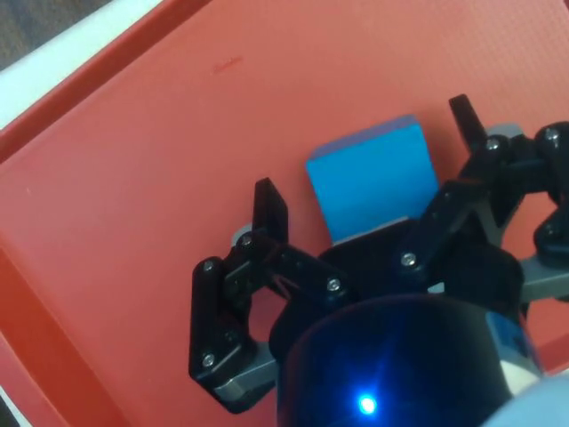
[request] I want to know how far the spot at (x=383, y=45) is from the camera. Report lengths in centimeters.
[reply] 25.9
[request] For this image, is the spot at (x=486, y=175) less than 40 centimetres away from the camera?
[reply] Yep
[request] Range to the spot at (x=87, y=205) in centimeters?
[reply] 30.4
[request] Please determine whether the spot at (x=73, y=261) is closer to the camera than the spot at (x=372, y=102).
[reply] Nope
